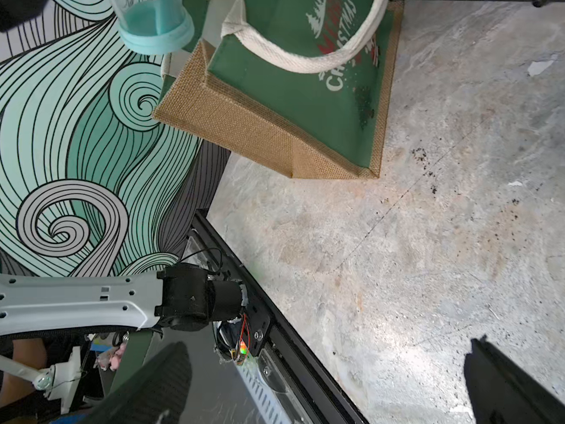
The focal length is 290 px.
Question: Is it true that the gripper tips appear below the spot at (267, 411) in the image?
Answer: no

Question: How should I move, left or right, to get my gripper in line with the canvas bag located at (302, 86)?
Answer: left

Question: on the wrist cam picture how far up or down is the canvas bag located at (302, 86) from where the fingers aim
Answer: up by 0.046m

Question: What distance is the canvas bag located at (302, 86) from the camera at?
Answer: 0.301m

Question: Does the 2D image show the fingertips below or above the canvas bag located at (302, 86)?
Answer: below

